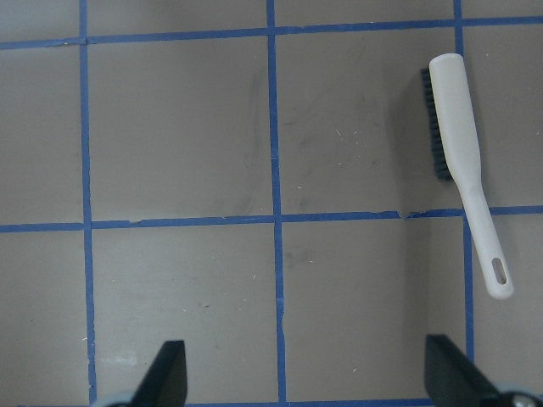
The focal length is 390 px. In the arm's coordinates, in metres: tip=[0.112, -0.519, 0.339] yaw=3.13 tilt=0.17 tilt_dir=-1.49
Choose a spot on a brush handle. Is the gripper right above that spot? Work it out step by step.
Brush handle: pixel (495, 269)
Where the gripper would land: (290, 267)
Offset right in the image ≈ 0.213 m
Offset up in the image ≈ 0.002 m
Image right, in the arm's axes = (cos(yaw), sin(yaw)) = (cos(3.13), sin(3.13)) = (-1.000, 0.012)
Image up, in the arm's axes = (-sin(yaw), cos(yaw)) = (-0.012, -1.000)
Move = offset right × image right + offset up × image up = 0.213 × (-1.000, 0.012) + 0.002 × (-0.012, -1.000) = (-0.213, 0.001) m
Target = tip + move = (0.112, -0.519) + (-0.213, 0.001) = (-0.101, -0.518) m
Distance to move = √((-0.213)² + 0.001²) = 0.213 m
Lined up (within 0.02 m)? 0.213 ≥ 0.02, so no
